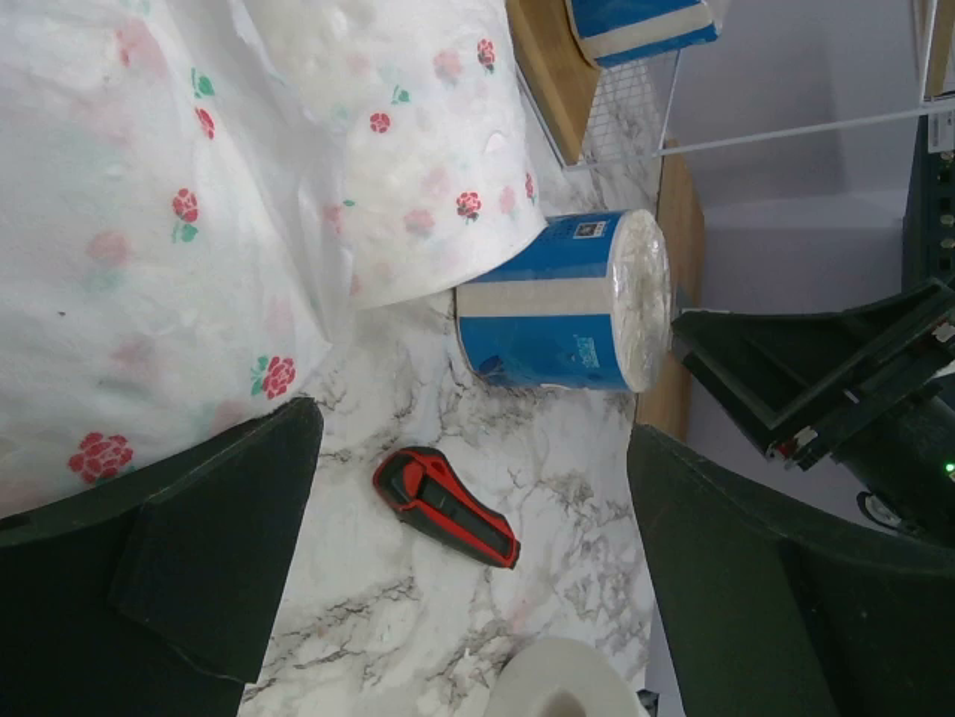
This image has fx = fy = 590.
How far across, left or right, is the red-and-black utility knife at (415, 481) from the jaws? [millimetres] 28 millimetres to the left
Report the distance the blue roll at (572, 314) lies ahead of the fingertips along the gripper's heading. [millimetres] 141 millimetres
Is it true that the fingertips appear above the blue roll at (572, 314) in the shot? no
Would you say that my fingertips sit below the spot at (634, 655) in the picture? no
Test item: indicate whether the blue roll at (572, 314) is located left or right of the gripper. right
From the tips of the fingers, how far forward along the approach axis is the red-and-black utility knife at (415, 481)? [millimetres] 68 millimetres
